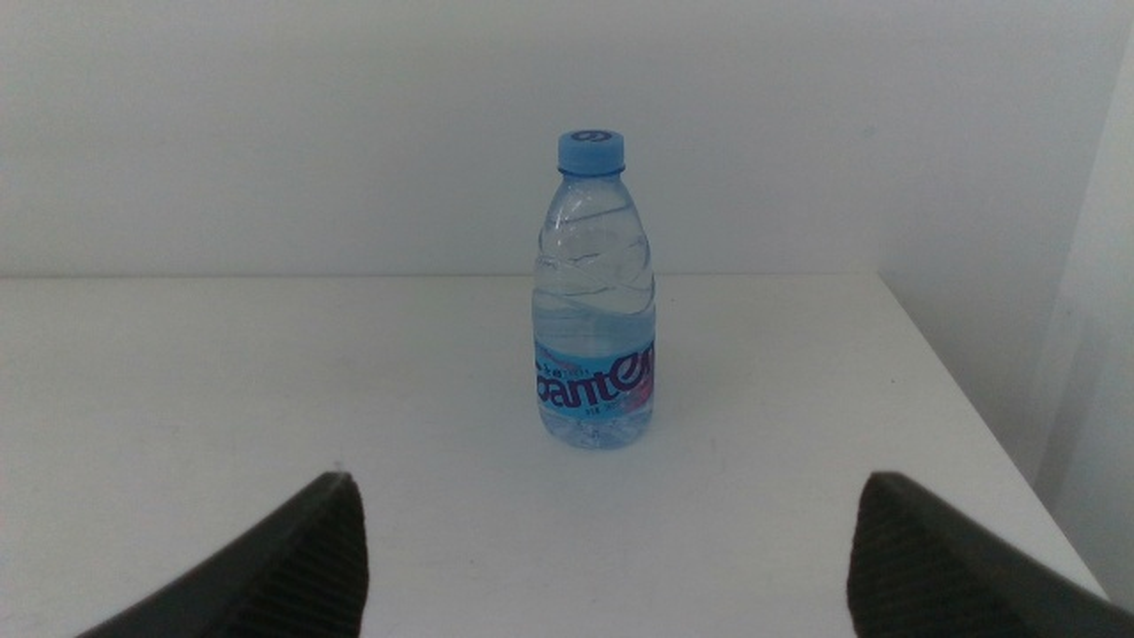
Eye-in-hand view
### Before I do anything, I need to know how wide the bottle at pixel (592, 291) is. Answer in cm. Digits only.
6.3

